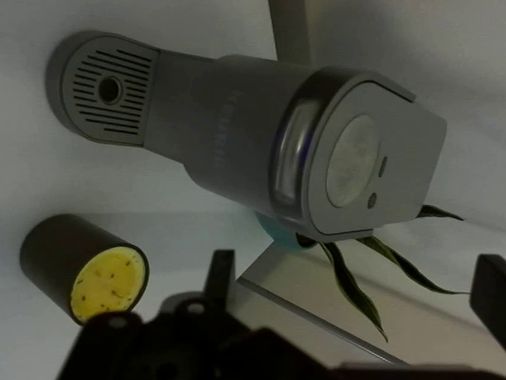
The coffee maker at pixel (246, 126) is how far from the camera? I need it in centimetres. 31.1 centimetres.
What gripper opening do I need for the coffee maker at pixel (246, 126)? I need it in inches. 4.4 inches.
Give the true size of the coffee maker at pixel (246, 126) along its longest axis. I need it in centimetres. 37.9 centimetres.
